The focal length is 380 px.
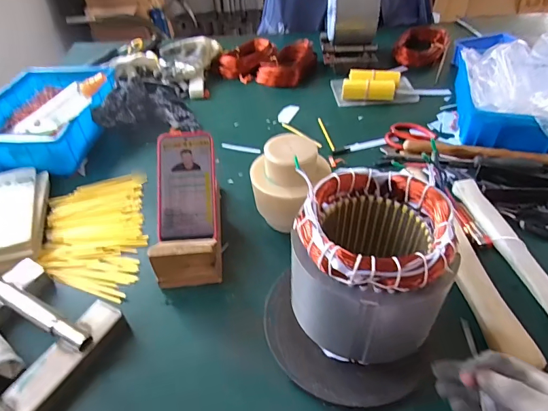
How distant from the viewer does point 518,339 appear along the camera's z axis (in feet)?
1.339

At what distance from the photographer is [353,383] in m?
0.394

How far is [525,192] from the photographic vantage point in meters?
0.588

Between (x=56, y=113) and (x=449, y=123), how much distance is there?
72.6 cm

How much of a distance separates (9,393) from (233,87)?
744 millimetres

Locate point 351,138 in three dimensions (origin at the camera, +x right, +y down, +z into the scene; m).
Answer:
(0.149, -0.129, 0.733)

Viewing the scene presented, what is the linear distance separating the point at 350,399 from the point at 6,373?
364 mm

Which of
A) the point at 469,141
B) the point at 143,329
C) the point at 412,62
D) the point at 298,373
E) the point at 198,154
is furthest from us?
the point at 412,62

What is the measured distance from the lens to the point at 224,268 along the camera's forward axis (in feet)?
1.723

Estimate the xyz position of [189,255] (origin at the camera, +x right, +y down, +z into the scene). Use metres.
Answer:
(-0.104, 0.061, 0.468)

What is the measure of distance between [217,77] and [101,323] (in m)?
0.726

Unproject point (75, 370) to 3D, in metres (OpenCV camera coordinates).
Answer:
(-0.212, 0.176, 0.407)

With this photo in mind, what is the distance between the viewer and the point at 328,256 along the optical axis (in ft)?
1.058

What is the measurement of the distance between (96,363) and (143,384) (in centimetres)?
5.7

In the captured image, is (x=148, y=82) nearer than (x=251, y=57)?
Yes

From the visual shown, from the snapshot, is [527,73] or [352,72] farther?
[352,72]

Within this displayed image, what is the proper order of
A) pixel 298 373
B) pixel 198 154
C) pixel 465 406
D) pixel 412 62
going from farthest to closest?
pixel 412 62, pixel 198 154, pixel 298 373, pixel 465 406

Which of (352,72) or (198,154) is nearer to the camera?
(198,154)

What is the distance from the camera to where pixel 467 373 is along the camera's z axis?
32.3cm

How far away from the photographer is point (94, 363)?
422 millimetres

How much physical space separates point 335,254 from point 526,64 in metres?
0.607

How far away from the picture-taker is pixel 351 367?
0.409m

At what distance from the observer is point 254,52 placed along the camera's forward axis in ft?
3.353
